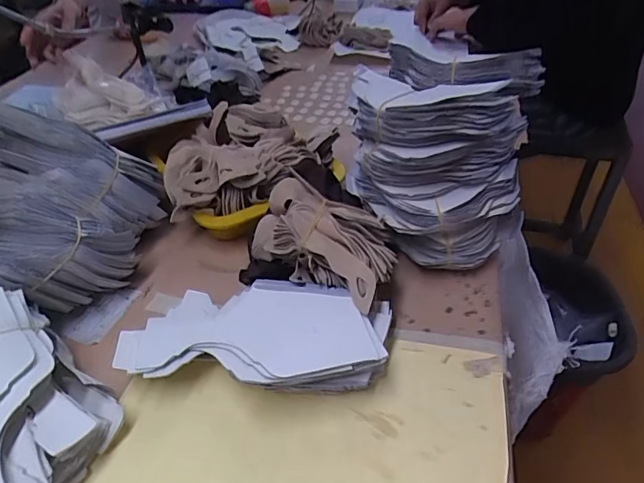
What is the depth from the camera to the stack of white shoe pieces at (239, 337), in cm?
41.7
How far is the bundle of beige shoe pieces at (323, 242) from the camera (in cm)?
45.6
